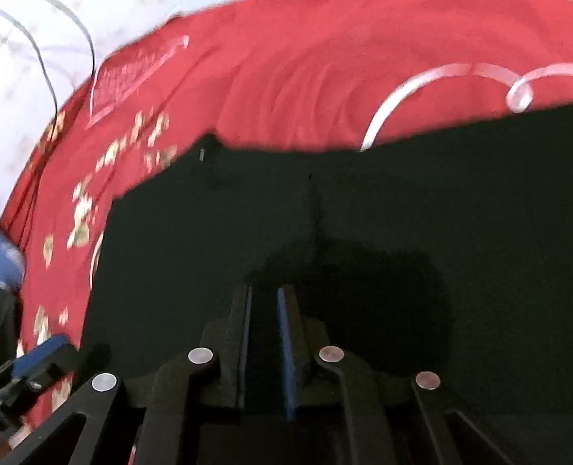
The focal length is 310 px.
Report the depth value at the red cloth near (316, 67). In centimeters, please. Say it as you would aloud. Twenty-one centimetres
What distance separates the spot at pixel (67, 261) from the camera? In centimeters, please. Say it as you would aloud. Thirty centimetres
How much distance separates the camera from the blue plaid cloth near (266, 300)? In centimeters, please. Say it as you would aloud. Not found
